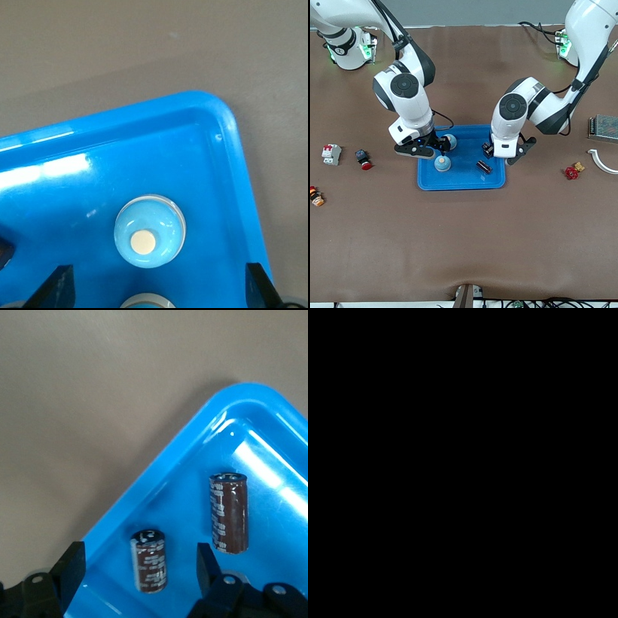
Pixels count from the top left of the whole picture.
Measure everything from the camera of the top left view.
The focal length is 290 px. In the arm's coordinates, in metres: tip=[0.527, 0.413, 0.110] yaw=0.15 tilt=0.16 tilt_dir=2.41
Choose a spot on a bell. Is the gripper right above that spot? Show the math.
Bell: at (149, 230)
Where the gripper would land: (174, 237)
Offset right in the picture: about -0.019 m
Offset up in the picture: about 0.006 m
Picture right, in the arm's axes = (cos(yaw), sin(yaw)) = (cos(0.15), sin(0.15)) = (0.989, 0.149)
Picture up, in the arm's axes = (-sin(yaw), cos(yaw)) = (-0.149, 0.989)
Move = offset right * picture right + offset up * picture up = -0.019 * (0.989, 0.149) + 0.006 * (-0.149, 0.989) = (-0.020, 0.003) m
Goal = tip + move = (0.527, 0.413) + (-0.020, 0.003) = (0.507, 0.416) m
Length of the move = sqrt((-0.020)^2 + 0.003^2) = 0.02022 m
Lined up (within 0.02 m)? 0.02022 >= 0.02, so no
